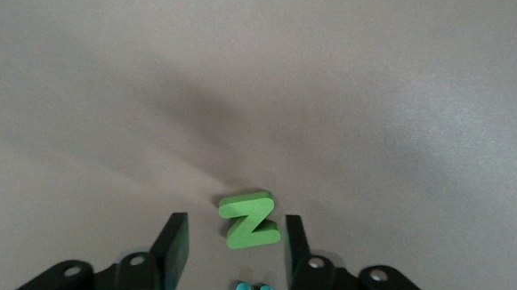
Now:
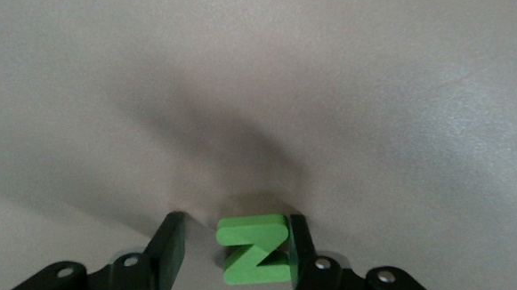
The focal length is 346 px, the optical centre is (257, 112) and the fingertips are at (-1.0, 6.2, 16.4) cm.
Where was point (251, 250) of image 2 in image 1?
[246, 220]
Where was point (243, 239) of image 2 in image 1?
[240, 211]
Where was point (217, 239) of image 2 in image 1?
[219, 214]
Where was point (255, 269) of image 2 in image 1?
[250, 235]
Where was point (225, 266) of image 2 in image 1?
[225, 233]
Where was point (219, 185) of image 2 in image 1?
[217, 167]
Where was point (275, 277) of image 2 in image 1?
[266, 240]
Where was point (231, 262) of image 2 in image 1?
[231, 232]
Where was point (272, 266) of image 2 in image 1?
[264, 231]
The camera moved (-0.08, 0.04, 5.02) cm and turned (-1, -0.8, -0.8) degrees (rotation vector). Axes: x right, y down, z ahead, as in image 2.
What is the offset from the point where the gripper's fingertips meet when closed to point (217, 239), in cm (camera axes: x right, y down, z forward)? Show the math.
In image 1: (219, 214)
Lens distortion: small
Corrected for the turn = (219, 214) rotated by (1, 0.8, 0.8) degrees = (223, 207)
Parallax in y = 207 - 239 = -32 px
Pixels from centre = 207 - 112 = 95 px
Depth = (focal length × move down - pixels from centre × move ahead) / parallax = (346 × 0.04 - 95 × 5.02) / (-32) = (13.84 - 476.9) / (-32) = -463.06 / (-32) = 14.5 cm
Right of the camera = (x - centre x) × depth / focal length = (217 - 257) × 14.5 / 346 = -1.7 cm
Down from the camera = (y - centre y) × depth / focal length = (239 - 112) × 14.5 / 346 = 5.3 cm
From the fingertips = (right, down, depth) - fingertips = (-1.7, 5.3, 14.5) - (-1.0, 6.2, 16.4) = (-0.7, -0.9, -1.9) cm
Between the fingers? maybe
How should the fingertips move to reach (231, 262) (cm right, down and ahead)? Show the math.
In image 1: (231, 232)
Lens distortion: small
Corrected for the turn = (231, 232) rotated by (1, 0.8, 0.8) degrees = (234, 225)
Parallax in y = 225 - 262 = -37 px
Pixels from centre = 225 - 112 = 113 px
Depth = (focal length × move down - pixels from centre × move ahead) / parallax = (346 × 0.04 - 113 × 5.02) / (-37) = (13.84 - 567.26) / (-37) = -553.42 / (-37) = 15.0 cm
Right of the camera = (x - centre x) × depth / focal length = (231 - 257) × 15.0 / 346 = -1.1 cm
Down from the camera = (y - centre y) × depth / focal length = (262 - 112) × 15.0 / 346 = 6.5 cm
From the fingertips = (right, down, depth) - fingertips = (-1.1, 6.5, 15.0) - (-1.0, 6.2, 16.4) = (-0.1, 0.3, -1.4) cm
Between the fingers? yes
